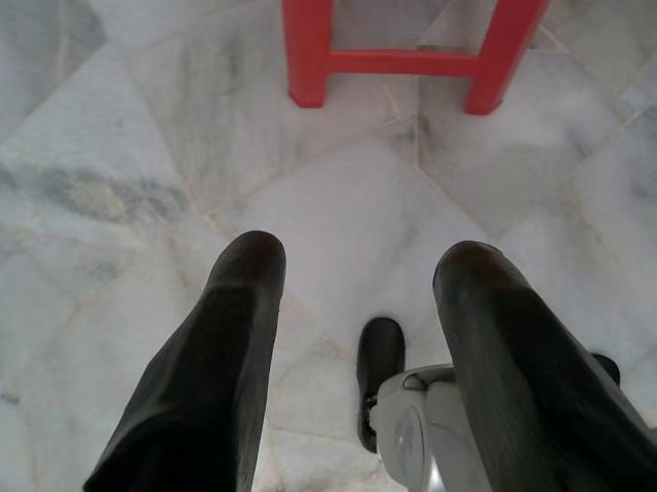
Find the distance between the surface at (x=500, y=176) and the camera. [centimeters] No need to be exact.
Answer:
66
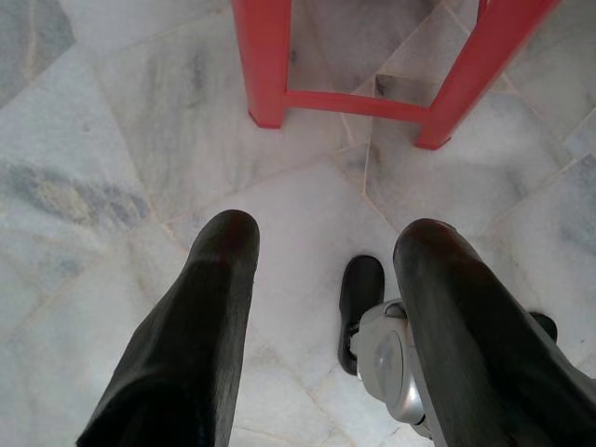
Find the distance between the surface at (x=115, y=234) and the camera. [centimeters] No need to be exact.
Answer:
65
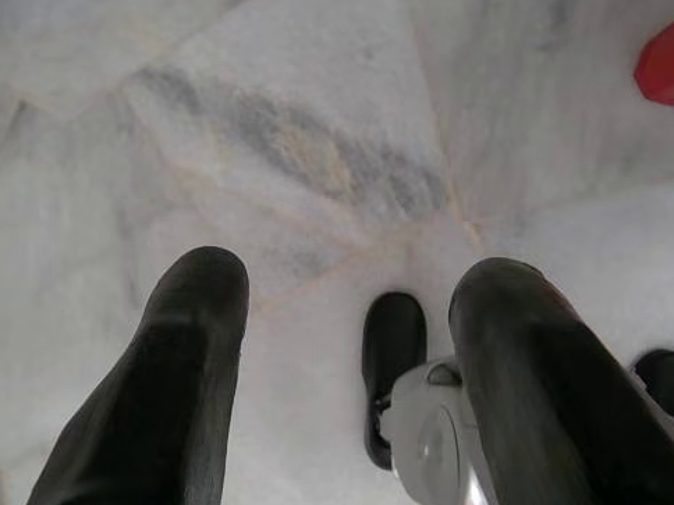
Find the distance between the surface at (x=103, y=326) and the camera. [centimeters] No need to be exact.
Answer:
65
